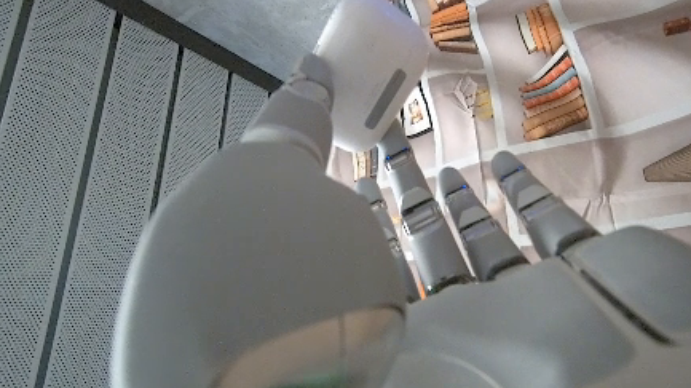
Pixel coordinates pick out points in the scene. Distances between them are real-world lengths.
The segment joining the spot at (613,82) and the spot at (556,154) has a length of 0.14 m.
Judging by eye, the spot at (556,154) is 0.56 m from the camera.
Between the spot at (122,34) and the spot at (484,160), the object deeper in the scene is the spot at (122,34).
